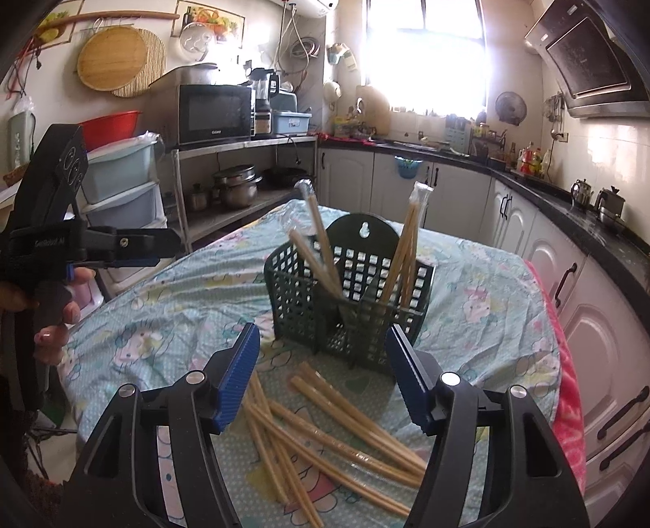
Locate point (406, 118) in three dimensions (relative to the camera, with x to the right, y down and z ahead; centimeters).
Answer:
(72.9, -130.3, 181.4)

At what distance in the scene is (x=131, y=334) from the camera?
0.296 metres

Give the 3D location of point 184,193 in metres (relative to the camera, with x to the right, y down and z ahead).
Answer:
(-0.760, -0.405, 1.174)

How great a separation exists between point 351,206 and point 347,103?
1030 mm

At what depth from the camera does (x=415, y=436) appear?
20.0 cm

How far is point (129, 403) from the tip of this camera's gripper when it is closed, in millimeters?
99

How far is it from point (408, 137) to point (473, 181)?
0.816 m

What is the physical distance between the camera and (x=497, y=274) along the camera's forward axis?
1.516ft

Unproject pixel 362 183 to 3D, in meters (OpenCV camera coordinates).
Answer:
(0.284, -0.600, 1.708)

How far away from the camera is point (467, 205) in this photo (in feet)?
4.730

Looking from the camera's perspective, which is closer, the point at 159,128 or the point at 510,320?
the point at 510,320

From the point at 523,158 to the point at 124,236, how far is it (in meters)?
2.068

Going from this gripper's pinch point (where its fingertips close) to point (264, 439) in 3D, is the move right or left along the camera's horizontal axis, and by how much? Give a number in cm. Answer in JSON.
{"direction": "left", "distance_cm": 5.8}

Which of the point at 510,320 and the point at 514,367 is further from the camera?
the point at 510,320

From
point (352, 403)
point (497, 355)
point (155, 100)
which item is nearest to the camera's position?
point (352, 403)

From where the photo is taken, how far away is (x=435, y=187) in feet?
4.907

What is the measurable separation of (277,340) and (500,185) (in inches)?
56.79

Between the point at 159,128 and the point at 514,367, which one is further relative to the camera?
the point at 159,128

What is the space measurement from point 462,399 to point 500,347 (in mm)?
326

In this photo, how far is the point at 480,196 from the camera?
4.500 ft

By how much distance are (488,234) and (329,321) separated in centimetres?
142.0

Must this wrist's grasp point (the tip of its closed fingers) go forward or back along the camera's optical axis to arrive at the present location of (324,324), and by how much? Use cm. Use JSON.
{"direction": "forward", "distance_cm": 14.9}

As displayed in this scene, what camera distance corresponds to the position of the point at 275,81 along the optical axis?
1115 mm

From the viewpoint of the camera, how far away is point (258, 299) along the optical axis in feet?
1.296

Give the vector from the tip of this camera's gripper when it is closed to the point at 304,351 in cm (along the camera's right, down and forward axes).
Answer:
(-2.4, 7.0, 17.7)

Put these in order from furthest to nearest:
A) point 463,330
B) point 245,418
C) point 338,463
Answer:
point 463,330 > point 245,418 > point 338,463

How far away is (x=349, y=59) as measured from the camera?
66.02 inches
